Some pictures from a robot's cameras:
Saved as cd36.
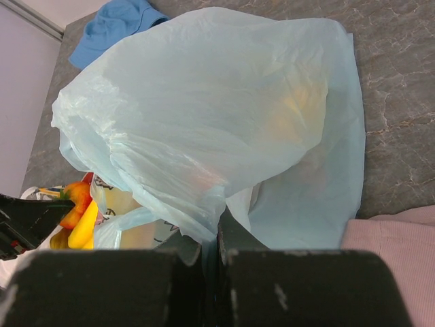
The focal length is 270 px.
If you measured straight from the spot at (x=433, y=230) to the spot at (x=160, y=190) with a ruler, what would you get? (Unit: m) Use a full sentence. The straight-line distance between the spot at (x=433, y=230) and the spot at (x=160, y=190) is 0.252 m.
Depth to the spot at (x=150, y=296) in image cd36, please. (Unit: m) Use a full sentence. The z-distance from the camera to the spot at (x=150, y=296) in image cd36 is 0.031 m.
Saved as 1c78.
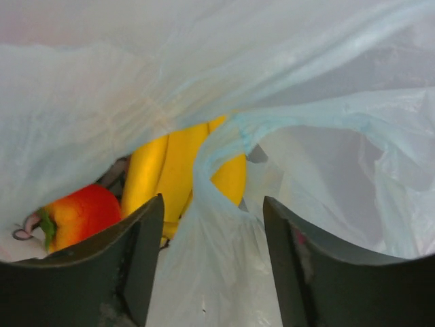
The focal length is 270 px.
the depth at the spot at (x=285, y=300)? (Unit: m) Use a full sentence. In camera coordinates, the spot at (x=285, y=300) has a depth of 0.103 m.
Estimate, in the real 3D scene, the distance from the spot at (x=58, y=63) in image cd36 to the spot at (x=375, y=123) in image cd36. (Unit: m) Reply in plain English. Straight-line distance, the spot at (x=58, y=63) in image cd36 to the spot at (x=375, y=123) in image cd36: 0.778 m.
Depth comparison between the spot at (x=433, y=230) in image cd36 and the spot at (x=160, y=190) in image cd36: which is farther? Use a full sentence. Seen from the camera, of the spot at (x=433, y=230) in image cd36 and the spot at (x=160, y=190) in image cd36 the further one is the spot at (x=433, y=230) in image cd36.
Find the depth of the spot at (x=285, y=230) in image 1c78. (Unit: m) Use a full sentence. Measured from the camera, the spot at (x=285, y=230) in image 1c78 is 0.100 m away.
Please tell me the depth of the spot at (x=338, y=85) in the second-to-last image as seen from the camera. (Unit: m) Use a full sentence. From the lens, the spot at (x=338, y=85) in the second-to-last image is about 0.307 m away.
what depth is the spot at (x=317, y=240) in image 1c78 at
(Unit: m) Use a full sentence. The spot at (x=317, y=240) in image 1c78 sits 0.086 m from the camera.
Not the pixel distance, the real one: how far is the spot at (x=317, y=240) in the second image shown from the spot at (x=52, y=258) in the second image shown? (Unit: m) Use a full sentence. From the spot at (x=317, y=240) in the second image shown to the spot at (x=52, y=258) in the second image shown it is 0.078 m.
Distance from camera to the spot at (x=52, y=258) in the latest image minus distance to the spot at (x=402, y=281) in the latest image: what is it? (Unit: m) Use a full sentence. The depth of the spot at (x=52, y=258) in the latest image exceeds that of the spot at (x=402, y=281) in the latest image by 0.026 m.
